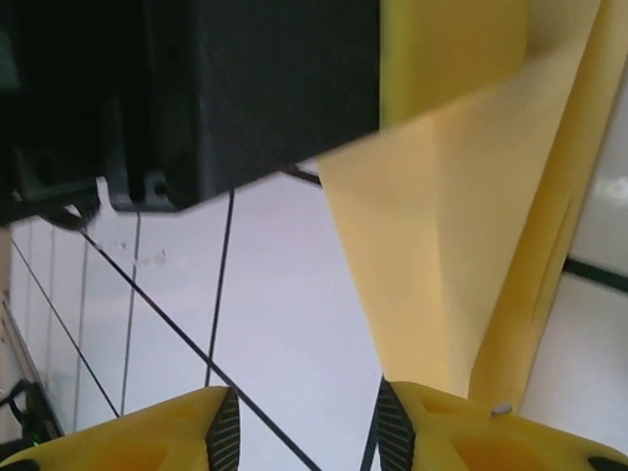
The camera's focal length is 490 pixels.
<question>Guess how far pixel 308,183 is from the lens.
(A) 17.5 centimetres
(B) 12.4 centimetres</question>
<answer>(A)</answer>
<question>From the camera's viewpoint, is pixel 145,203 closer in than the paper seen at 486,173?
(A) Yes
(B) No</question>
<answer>(A)</answer>
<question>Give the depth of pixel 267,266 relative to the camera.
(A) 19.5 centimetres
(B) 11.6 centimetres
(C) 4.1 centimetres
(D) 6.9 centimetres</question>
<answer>(A)</answer>
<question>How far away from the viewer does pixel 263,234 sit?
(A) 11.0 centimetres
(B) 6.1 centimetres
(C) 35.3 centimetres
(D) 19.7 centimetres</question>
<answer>(D)</answer>
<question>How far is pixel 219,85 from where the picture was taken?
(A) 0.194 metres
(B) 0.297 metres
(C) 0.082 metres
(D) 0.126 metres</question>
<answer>(C)</answer>
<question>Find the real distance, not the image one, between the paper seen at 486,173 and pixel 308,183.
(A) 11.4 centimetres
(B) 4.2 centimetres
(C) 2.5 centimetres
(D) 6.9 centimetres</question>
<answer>(D)</answer>
